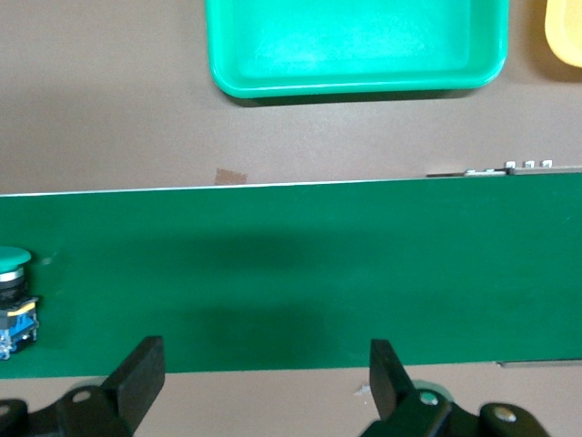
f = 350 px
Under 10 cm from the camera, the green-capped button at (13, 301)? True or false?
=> False
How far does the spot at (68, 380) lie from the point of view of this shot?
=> Approximately 36.1 cm
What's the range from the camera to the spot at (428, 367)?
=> Approximately 35.8 cm
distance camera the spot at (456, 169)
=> Approximately 33.2 cm
